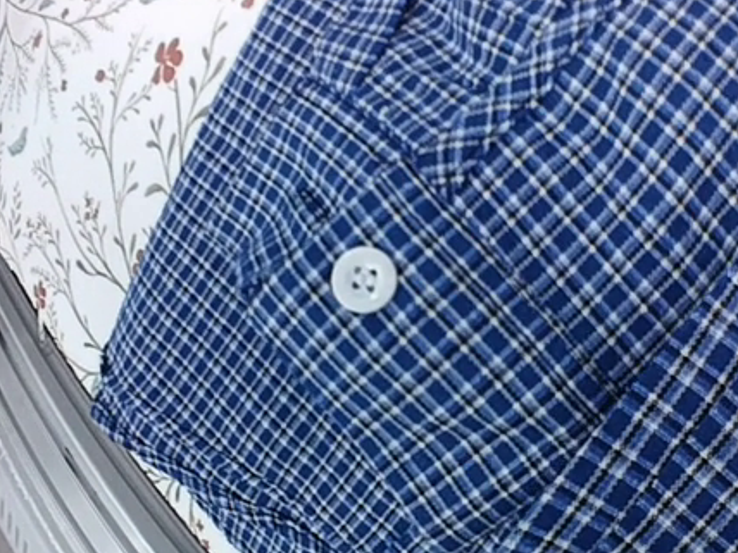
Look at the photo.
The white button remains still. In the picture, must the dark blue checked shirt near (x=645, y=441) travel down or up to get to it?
up
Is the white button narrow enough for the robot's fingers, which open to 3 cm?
Yes
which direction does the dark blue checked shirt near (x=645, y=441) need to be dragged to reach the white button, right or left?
left
